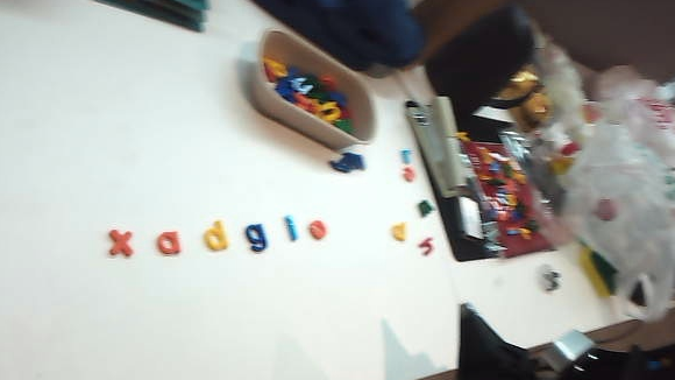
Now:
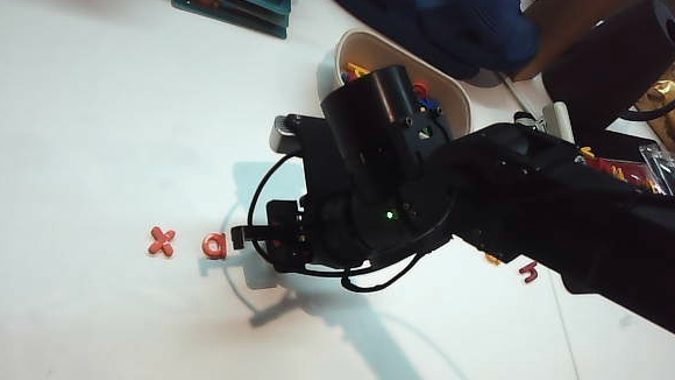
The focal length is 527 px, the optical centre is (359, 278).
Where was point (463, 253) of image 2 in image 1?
[374, 232]
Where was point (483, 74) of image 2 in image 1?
[378, 67]
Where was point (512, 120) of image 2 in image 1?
[404, 110]
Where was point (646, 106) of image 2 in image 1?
[505, 92]
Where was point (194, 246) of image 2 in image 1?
[151, 245]
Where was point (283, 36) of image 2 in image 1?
[199, 29]
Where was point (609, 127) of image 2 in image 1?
[476, 112]
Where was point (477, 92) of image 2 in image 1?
[374, 83]
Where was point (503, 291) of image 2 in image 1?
[406, 264]
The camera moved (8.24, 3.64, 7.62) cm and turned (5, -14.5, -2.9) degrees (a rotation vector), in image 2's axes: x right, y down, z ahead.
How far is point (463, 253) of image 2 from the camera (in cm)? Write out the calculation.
Match in image 1: (374, 232)
Lens distortion: small
Corrected for the turn = (374, 232) rotated by (-5, 14.5, 2.9) degrees = (512, 282)
Shift in x = 512 − 463 = 49 px
Pixels from centre = 512 − 359 = 153 px
Depth = (focal length × move right − pixels from centre × move ahead) / shift = (527 × 8.24 − 153 × 7.62) / 49 = (4342.48 − 1165.86) / 49 = 3176.62 / 49 = 64.8 cm
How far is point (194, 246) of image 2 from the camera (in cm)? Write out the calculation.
Match in image 1: (151, 245)
Lens distortion: small
Corrected for the turn = (151, 245) rotated by (-5, 14.5, 2.9) degrees = (295, 285)
Shift in x = 295 − 194 = 101 px
Pixels from centre = 295 − 359 = -64 px
Depth = (focal length × move right − pixels from centre × move ahead) / shift = (527 × 8.24 − (-64) × 7.62) / 101 = (4342.48 − (-487.68)) / 101 = 4830.16 / 101 = 47.8 cm
